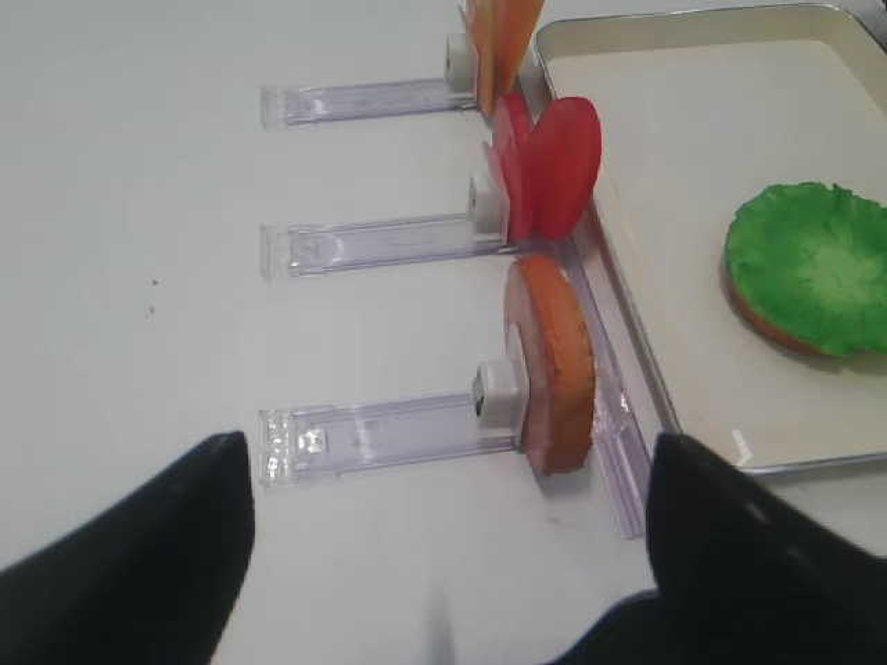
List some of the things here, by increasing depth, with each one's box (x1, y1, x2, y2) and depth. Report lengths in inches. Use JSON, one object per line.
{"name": "brown toy patty", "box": [504, 255, 596, 474], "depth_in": 10.5}
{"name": "red toy tomato slice", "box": [492, 93, 535, 242], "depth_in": 14.4}
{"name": "red toy tomato slice", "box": [522, 97, 603, 240], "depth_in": 14.5}
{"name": "white tray", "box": [536, 6, 887, 471], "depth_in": 18.9}

